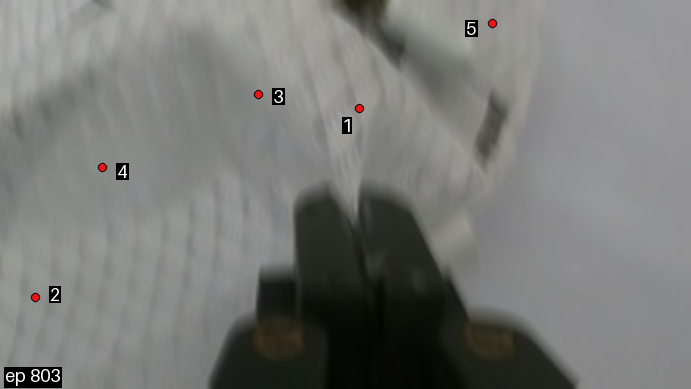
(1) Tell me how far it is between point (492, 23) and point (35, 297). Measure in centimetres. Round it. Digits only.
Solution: 13
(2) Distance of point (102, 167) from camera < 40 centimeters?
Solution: Yes
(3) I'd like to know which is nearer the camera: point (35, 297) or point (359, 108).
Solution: point (359, 108)
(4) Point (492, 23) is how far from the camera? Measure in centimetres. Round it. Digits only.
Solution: 15
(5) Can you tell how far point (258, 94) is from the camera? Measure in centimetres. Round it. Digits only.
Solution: 12
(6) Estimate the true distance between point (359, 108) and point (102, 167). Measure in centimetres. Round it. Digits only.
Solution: 7
